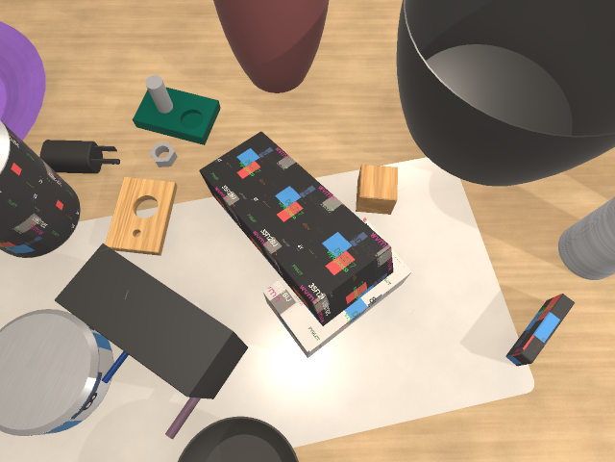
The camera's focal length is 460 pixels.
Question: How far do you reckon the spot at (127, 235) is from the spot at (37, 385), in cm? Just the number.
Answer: 13

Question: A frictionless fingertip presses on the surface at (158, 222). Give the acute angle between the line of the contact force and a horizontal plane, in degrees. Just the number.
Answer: 90

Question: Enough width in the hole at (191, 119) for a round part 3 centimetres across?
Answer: No.

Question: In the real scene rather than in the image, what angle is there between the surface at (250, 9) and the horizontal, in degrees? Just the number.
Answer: 89

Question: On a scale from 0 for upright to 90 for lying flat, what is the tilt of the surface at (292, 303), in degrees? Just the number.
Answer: 90

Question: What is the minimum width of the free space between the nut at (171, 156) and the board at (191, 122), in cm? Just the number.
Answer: 1

